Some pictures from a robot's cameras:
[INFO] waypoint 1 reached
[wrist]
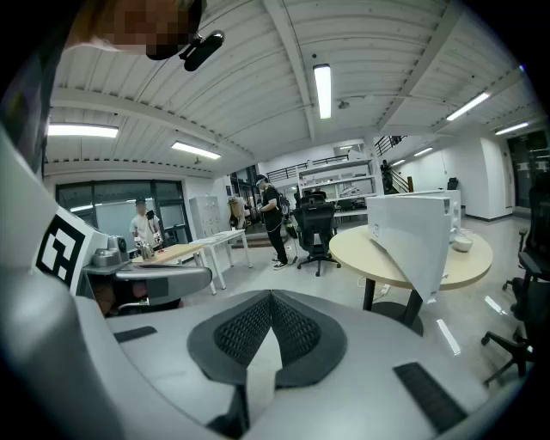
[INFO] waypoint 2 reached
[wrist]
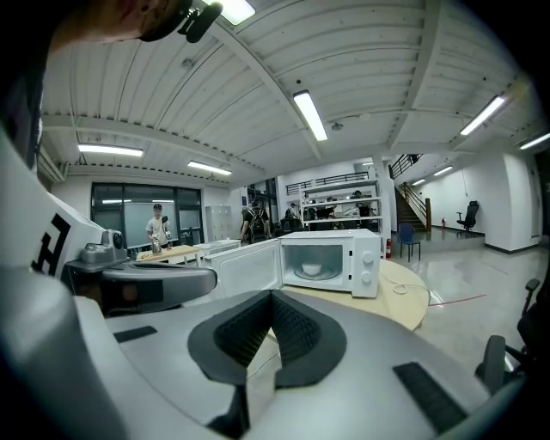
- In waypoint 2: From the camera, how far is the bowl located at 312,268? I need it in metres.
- 0.63m
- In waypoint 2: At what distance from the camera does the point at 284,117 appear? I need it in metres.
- 1.89m
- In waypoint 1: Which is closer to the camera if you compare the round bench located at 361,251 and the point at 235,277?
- The round bench located at 361,251
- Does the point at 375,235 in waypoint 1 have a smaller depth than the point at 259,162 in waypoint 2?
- Yes
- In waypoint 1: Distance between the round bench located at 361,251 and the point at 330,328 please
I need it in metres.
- 0.65m
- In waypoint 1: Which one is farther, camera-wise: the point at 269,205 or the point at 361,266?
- The point at 269,205
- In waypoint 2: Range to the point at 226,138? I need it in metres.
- 2.32m
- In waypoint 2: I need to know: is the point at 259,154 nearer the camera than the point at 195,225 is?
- Yes
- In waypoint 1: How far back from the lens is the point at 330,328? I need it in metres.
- 0.05m
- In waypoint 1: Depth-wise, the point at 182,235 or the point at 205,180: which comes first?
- The point at 182,235
